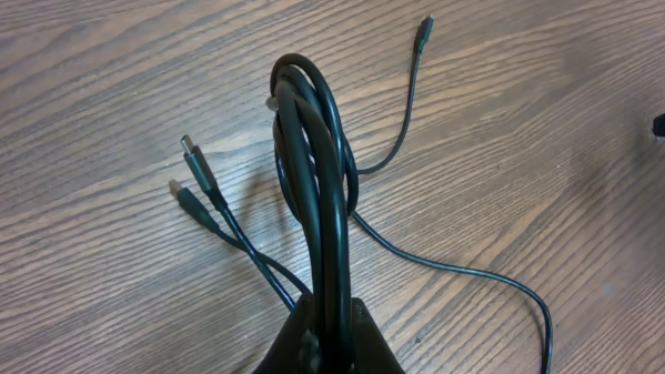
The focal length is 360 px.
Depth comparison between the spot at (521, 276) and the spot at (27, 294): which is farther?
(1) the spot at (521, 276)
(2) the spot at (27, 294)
1
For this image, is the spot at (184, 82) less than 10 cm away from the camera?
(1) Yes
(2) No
2
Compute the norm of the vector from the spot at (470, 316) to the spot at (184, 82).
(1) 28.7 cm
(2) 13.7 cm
1
